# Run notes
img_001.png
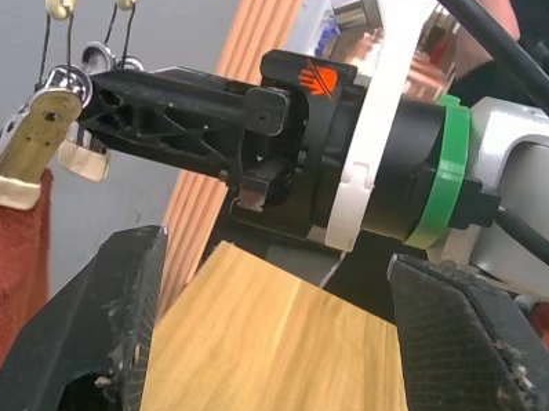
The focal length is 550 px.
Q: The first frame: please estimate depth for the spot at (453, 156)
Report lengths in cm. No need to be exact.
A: 15
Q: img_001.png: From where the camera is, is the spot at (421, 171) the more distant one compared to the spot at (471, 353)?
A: yep
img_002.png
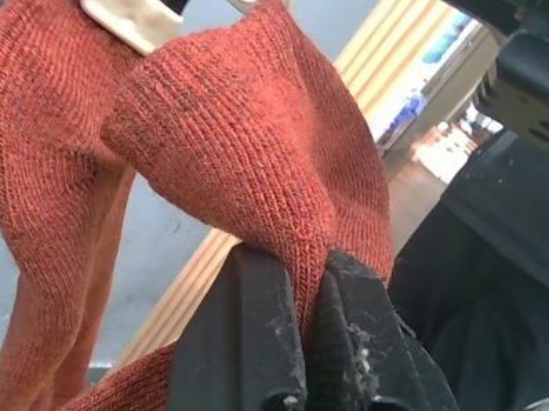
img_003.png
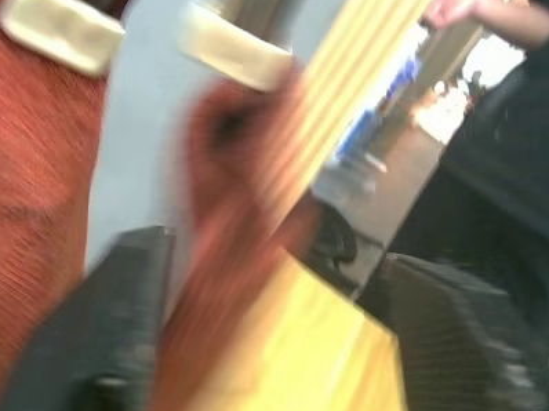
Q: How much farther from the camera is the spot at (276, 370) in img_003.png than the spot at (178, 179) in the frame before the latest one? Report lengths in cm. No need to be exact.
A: 38
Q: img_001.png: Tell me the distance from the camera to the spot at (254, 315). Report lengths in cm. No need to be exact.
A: 49
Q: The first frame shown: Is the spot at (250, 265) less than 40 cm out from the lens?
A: nope
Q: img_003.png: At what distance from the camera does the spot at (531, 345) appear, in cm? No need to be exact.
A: 7
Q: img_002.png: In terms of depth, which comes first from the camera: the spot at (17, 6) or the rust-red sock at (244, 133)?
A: rust-red sock at (244, 133)
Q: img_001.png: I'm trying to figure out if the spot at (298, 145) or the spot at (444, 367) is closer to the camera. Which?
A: spot at (444, 367)
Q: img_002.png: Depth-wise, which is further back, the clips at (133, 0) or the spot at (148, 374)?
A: clips at (133, 0)
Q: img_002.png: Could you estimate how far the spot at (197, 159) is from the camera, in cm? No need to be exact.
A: 8
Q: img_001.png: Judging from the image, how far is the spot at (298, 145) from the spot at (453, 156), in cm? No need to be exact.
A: 4
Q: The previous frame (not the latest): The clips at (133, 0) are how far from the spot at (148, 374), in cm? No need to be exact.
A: 9
